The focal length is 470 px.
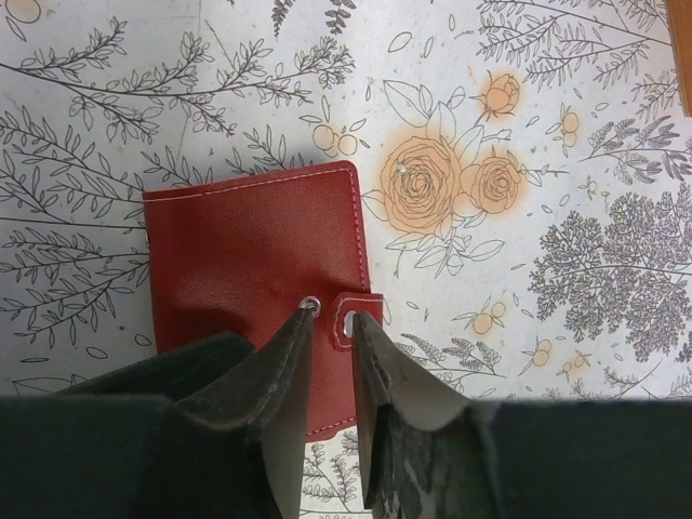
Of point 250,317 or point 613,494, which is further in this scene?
point 250,317

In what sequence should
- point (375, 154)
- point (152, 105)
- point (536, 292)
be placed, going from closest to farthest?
point (152, 105)
point (375, 154)
point (536, 292)

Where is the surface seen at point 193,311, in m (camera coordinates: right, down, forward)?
(-0.053, 0.018, 0.159)

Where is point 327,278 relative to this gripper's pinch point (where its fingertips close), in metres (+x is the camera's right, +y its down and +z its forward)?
(-0.003, -0.013, 0.026)

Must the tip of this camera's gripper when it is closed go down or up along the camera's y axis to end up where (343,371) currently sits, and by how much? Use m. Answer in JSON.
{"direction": "down", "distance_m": 0.024}

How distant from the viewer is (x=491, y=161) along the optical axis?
215 millimetres

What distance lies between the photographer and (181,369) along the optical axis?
144 millimetres

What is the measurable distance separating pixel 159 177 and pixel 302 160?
0.171 feet

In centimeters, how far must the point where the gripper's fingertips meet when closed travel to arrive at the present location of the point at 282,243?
3.5

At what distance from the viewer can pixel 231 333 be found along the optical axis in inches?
6.34

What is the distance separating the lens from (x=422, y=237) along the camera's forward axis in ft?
0.68

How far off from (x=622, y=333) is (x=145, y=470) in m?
0.30

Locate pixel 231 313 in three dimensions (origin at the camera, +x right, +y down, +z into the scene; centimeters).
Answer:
(-4.0, 1.9, 16.3)

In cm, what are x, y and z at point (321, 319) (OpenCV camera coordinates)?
(-0.9, 2.3, 17.6)

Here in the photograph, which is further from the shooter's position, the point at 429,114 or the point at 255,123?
the point at 429,114

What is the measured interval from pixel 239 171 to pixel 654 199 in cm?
23.1

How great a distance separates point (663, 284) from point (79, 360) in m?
0.31

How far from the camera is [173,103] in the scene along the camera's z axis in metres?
0.16

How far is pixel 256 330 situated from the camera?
0.17 meters

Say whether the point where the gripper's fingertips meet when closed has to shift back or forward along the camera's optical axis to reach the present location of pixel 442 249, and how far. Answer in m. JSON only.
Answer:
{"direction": "forward", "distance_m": 0.064}

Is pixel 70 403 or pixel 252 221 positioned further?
pixel 252 221

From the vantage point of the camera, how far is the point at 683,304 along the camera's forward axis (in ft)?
0.96

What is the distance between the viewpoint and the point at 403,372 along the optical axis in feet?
0.31

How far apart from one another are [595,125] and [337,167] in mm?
149

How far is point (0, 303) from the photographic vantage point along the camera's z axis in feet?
0.48

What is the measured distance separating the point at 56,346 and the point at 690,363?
0.36 m

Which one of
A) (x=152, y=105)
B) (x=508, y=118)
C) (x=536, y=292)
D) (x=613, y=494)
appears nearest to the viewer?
(x=613, y=494)
